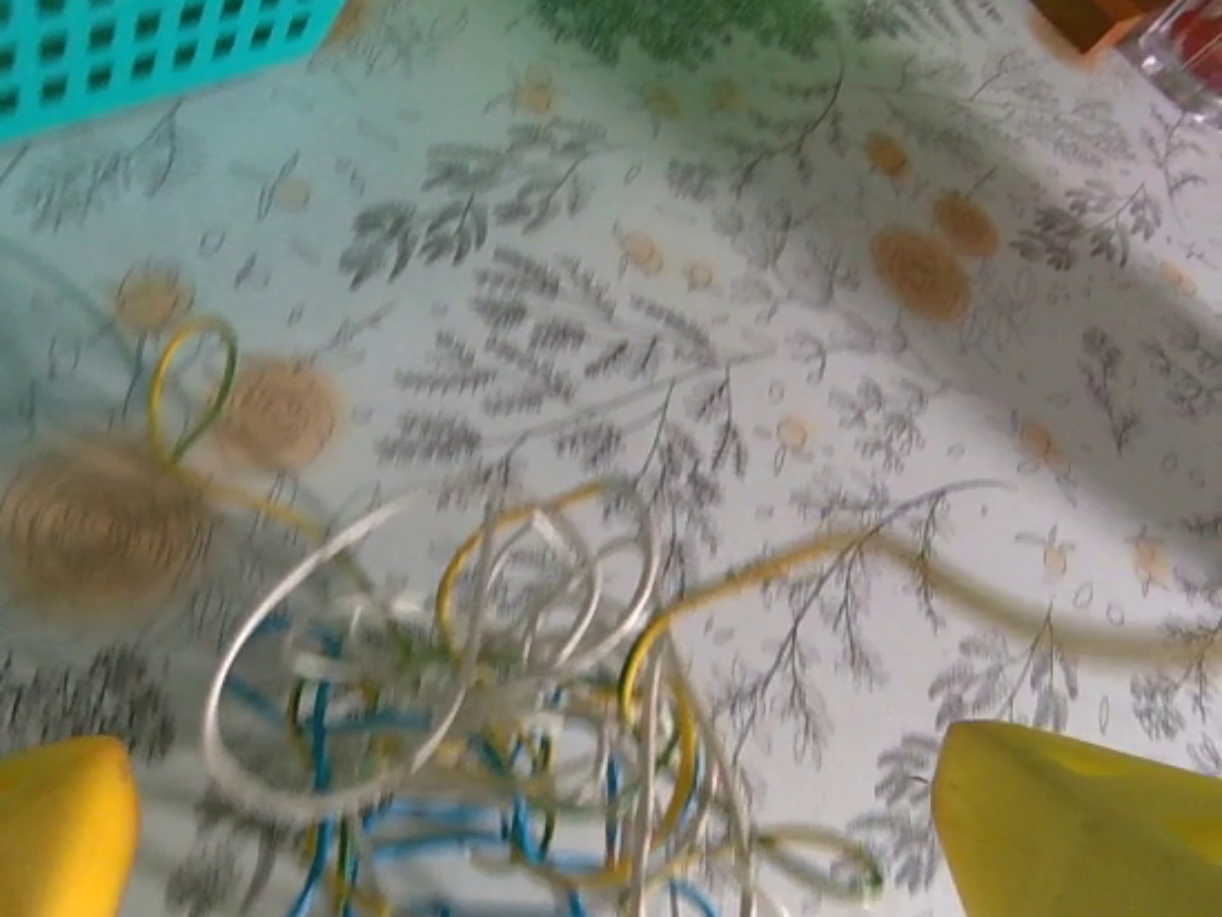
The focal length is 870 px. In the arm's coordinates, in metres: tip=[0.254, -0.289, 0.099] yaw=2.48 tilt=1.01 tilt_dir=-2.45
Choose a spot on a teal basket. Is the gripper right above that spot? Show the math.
Teal basket: pixel (43, 23)
Where the gripper would land: (390, 852)
Offset right in the picture ≈ -0.087 m
Offset up in the picture ≈ 0.141 m
Picture right, in the arm's axes = (cos(yaw), sin(yaw)) = (cos(2.48), sin(2.48)) = (-0.789, 0.614)
Picture up, in the arm's axes = (-sin(yaw), cos(yaw)) = (-0.614, -0.789)
Move = offset right × picture right + offset up × picture up = -0.087 × (-0.789, 0.614) + 0.141 × (-0.614, -0.789) = (-0.018, -0.165) m
New position = tip + move = (0.254, -0.289) + (-0.018, -0.165) = (0.236, -0.454) m
Length of the move = √((-0.018)² + (-0.165)²) = 0.166 m
Lined up (within 0.02 m)? 0.166 ≥ 0.02, so no
